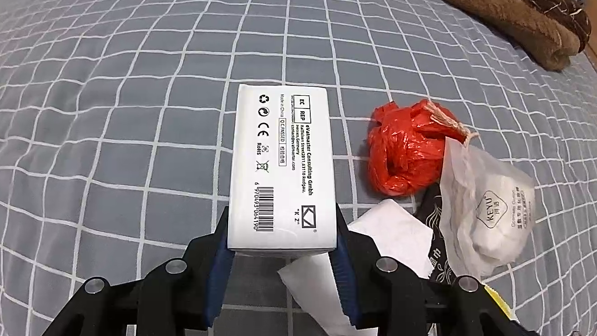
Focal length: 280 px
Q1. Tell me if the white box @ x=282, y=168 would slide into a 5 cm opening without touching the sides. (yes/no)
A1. yes

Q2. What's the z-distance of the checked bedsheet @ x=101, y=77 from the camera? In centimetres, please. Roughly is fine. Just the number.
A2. 23

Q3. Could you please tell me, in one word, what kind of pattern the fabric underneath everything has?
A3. Checked

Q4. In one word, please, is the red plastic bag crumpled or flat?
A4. Crumpled

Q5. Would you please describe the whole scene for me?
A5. A gripper with dark fingers is at the bottom of the view, around a white box with black printed text and a barcode. To the right are a bunched-up red plastic bag, a whitish translucent packet with a printed label and some white paper. Everything lies on a grey cloth with white lines, and some brown fabric is visible in the top right corner.

